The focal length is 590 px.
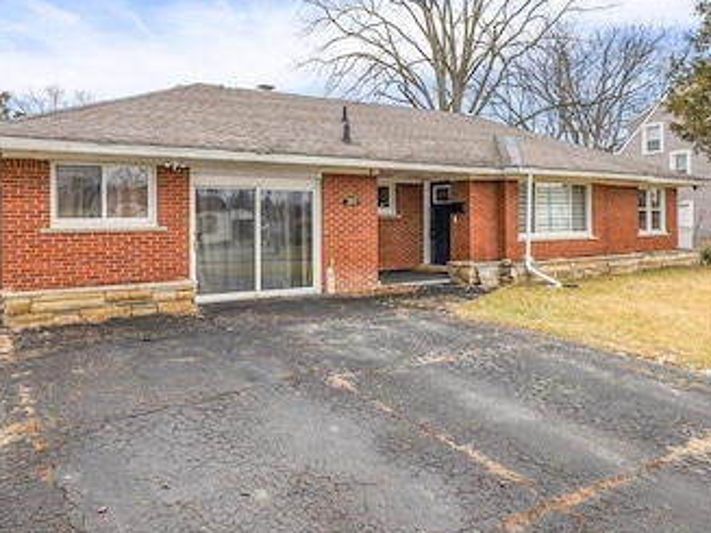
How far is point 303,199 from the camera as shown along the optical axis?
1053 centimetres

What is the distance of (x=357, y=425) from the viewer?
15.4ft

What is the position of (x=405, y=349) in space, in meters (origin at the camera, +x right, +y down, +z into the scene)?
(0.58, 0.95, 7.03)

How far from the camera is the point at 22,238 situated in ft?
26.3

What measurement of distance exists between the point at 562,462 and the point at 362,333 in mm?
3900

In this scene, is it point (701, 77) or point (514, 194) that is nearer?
point (514, 194)

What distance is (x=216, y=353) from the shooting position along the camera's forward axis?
670cm

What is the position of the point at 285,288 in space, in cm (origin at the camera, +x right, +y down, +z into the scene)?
(-127, 36, 1061)

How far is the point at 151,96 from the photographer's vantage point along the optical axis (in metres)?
10.7

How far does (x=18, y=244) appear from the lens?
7999mm

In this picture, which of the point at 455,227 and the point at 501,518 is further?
the point at 455,227

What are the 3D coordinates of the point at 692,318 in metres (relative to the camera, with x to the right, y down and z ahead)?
(5.16, 0.76, 9.21)

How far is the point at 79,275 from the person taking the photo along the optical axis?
27.8 feet

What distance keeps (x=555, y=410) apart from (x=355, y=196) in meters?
6.60

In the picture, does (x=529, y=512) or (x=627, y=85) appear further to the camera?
(x=627, y=85)

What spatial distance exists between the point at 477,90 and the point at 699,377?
71.4ft

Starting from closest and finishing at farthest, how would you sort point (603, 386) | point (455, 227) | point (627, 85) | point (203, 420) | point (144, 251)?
point (203, 420)
point (603, 386)
point (144, 251)
point (455, 227)
point (627, 85)

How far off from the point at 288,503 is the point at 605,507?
1834 mm

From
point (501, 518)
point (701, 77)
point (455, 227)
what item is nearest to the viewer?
point (501, 518)

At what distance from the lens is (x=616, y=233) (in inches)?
584

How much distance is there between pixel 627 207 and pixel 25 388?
557 inches

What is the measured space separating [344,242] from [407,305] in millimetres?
1868

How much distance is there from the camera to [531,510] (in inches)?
137
